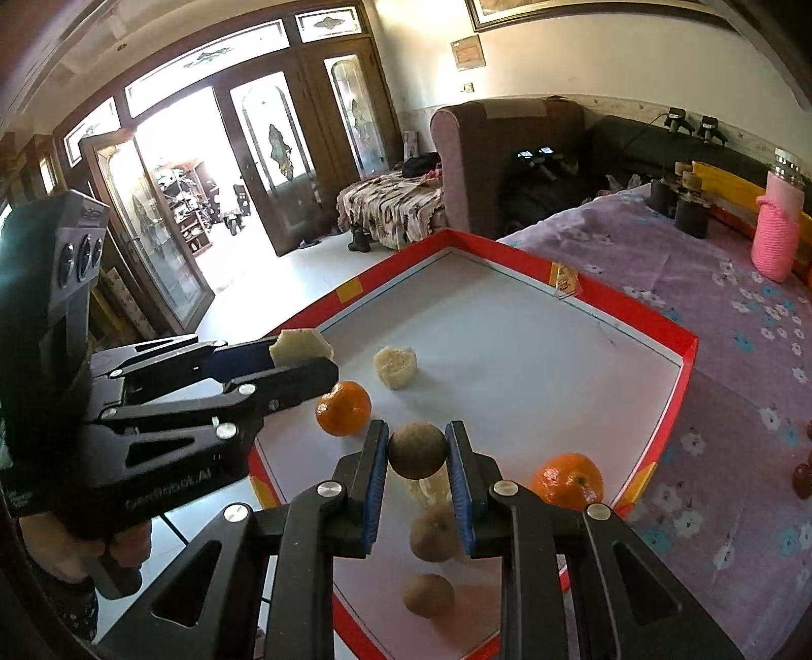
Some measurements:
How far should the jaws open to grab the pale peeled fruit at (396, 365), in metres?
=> Somewhere near 0.027 m.
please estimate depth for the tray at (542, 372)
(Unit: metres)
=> That's 0.193 m.
